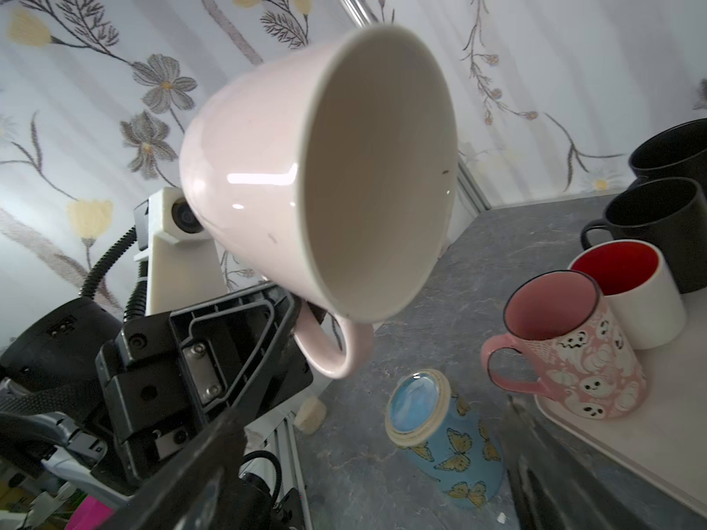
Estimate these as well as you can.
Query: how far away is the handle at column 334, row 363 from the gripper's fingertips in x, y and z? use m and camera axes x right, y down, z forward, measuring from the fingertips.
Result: (-0.013, -0.010, 0.026)
